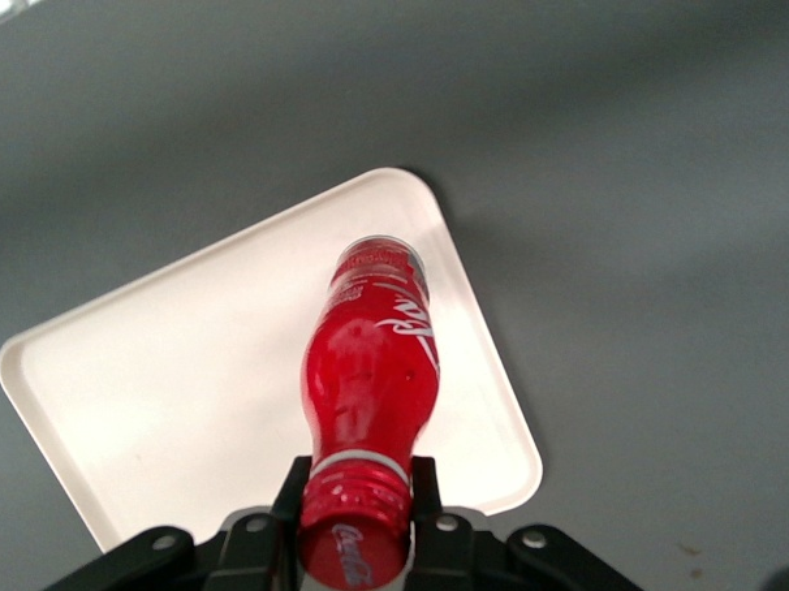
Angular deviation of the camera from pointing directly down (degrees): 13°
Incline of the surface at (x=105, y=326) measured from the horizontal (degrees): 0°
